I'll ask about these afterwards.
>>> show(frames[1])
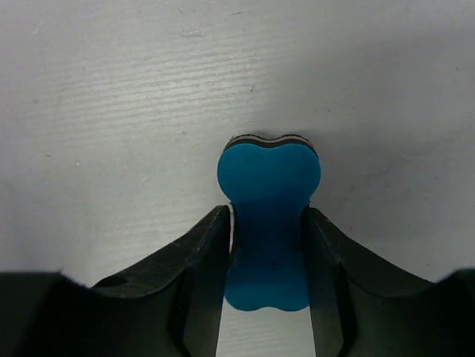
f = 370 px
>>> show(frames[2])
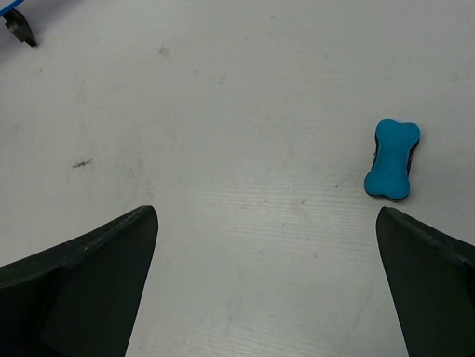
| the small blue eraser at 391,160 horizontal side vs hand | right |
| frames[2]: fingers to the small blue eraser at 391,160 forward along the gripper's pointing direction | 13 cm |
